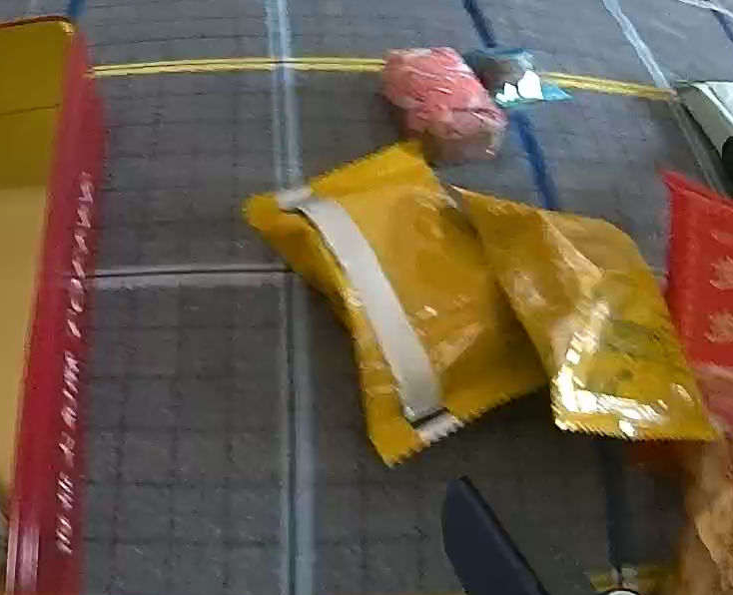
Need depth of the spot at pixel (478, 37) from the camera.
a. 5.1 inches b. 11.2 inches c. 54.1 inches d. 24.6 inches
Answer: b
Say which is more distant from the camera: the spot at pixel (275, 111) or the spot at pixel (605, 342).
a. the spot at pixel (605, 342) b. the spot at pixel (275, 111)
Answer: b
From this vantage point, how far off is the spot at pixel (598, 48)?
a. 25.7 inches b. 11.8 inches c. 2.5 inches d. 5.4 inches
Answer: b
